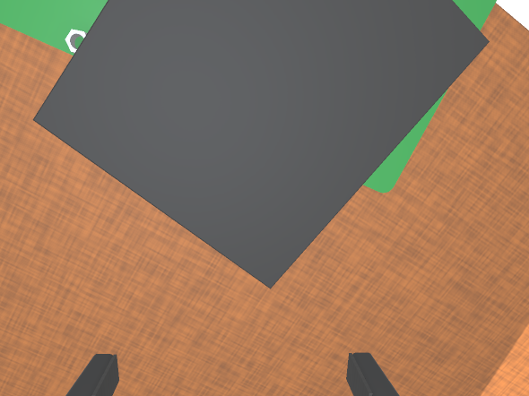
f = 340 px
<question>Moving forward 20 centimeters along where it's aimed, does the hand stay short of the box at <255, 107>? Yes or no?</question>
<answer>no</answer>
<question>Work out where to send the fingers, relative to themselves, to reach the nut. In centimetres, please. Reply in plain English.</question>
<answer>10.0 centimeters to the left, 13.4 centimeters up and 13.4 centimeters forward from the fingertips.</answer>
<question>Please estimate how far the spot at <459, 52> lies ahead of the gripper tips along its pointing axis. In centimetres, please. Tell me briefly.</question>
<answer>Still 6.9 centimeters.</answer>
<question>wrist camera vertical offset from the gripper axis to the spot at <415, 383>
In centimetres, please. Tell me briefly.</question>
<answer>Target offset 14.4 centimeters down.</answer>
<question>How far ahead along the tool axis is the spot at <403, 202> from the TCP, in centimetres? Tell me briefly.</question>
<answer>Close to 14.8 centimeters.</answer>
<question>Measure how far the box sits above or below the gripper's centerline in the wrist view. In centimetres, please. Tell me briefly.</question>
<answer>8.9 centimeters up in the wrist view.</answer>
